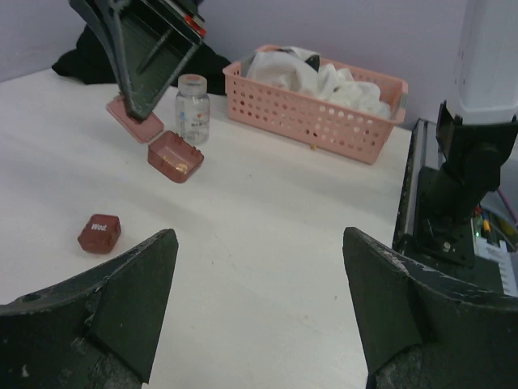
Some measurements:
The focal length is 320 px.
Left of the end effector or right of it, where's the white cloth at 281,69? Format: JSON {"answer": "right"}
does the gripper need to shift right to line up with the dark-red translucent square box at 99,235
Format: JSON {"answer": false}
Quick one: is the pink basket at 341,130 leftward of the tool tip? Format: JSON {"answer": false}
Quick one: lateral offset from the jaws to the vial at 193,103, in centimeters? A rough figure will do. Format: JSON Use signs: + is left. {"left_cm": 9}
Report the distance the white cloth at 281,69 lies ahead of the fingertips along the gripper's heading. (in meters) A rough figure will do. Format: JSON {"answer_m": 0.40}
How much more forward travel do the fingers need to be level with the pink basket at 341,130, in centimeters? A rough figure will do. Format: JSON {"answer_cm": 31}
